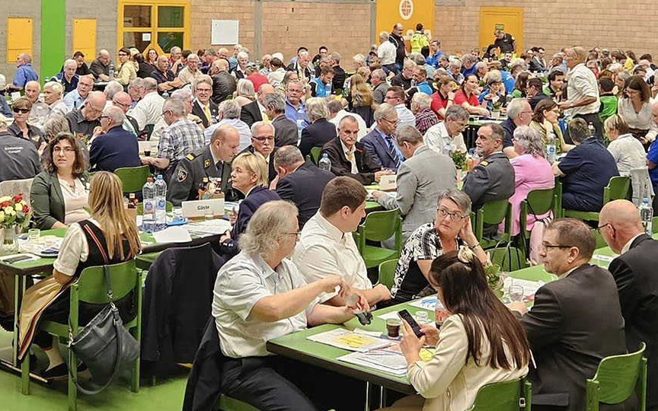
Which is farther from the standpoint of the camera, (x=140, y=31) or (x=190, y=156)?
(x=140, y=31)

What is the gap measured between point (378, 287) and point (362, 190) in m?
0.49

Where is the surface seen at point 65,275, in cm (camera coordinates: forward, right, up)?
(596, -145, -38)

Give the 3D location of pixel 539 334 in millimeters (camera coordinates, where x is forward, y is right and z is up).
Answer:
(4689, 874, -539)

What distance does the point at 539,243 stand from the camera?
26.8 feet

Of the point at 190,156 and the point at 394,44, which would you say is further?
the point at 394,44

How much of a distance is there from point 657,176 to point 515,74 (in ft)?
25.1

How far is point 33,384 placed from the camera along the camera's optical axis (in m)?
6.43

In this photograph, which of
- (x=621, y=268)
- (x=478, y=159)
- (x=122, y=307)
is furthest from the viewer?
(x=478, y=159)

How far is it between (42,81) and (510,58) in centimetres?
963

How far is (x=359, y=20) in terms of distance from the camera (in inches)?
1029

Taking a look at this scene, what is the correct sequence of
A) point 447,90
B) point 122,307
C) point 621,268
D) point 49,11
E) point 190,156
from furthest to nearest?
1. point 49,11
2. point 447,90
3. point 190,156
4. point 122,307
5. point 621,268

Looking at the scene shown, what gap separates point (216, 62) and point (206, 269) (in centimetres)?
1092

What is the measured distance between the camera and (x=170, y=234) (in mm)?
7127

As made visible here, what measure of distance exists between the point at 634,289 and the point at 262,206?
177 cm

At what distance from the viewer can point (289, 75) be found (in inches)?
532

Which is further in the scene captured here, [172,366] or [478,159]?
[478,159]

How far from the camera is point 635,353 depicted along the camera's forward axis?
4712 millimetres

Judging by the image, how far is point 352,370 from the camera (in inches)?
179

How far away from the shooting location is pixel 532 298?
5579mm

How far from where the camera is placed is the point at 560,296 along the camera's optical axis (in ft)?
15.3

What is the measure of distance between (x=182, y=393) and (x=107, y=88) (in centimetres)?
638

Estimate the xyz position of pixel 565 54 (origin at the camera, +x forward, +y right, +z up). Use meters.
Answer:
(23.60, 4.94, 3.18)
